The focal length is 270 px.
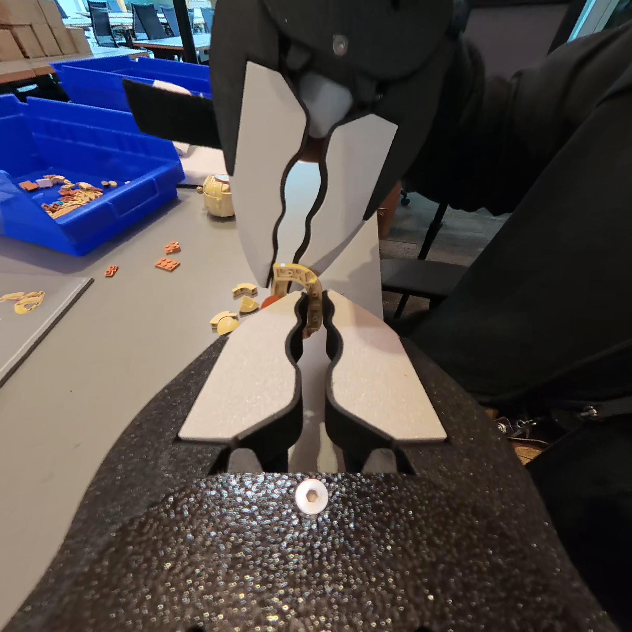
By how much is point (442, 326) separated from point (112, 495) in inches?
13.20

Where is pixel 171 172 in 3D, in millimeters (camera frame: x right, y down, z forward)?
(-212, -212, 390)

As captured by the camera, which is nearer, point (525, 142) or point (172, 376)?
point (172, 376)

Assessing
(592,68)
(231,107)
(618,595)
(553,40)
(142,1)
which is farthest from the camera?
(142,1)

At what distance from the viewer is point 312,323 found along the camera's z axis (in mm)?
148

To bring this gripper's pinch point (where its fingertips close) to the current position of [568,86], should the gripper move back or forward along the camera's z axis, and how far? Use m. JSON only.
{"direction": "forward", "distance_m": 0.087}

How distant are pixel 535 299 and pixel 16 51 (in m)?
2.932

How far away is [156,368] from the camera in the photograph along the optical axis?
0.229 metres

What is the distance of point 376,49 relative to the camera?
0.099m

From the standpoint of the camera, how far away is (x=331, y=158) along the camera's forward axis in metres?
0.116

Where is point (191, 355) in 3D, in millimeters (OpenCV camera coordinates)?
(-112, 36, 238)

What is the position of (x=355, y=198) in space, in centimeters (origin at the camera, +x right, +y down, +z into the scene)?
(1.9, -5.5, 12.3)

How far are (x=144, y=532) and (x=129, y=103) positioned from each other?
18.5 centimetres

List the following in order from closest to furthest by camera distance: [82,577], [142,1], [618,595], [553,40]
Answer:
[82,577] < [618,595] < [553,40] < [142,1]

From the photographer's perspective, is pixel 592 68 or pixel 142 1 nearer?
pixel 592 68

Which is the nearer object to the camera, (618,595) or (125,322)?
(618,595)

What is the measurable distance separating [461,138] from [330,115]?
192mm

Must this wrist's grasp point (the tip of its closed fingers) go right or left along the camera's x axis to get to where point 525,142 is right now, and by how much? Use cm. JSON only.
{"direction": "right", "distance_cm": 20.2}

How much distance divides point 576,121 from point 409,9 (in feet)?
0.796

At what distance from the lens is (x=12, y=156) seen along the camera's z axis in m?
0.426

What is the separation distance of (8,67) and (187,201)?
7.187ft

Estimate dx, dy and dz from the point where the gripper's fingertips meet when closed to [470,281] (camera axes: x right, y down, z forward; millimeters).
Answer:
(178, -28, 160)

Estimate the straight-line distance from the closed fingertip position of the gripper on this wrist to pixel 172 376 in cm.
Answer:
15.8

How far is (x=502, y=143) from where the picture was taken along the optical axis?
262mm

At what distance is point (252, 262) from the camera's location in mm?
138

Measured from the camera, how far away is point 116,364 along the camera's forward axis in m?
0.229

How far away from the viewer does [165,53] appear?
3.155m
